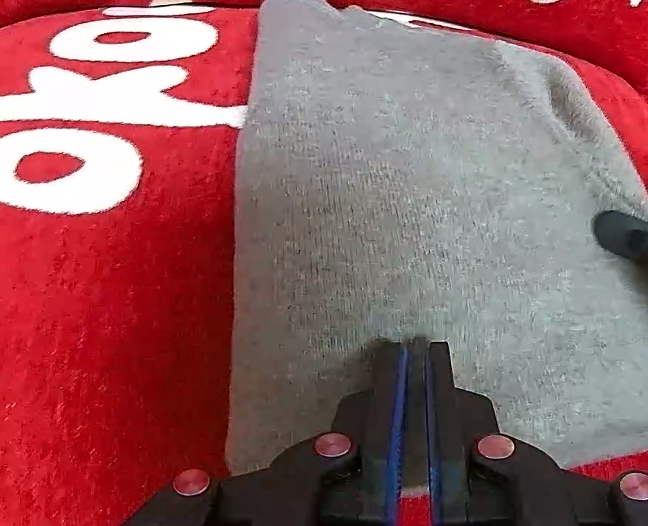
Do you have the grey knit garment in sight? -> yes
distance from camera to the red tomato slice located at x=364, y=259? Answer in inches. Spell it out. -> can't see any red tomato slice
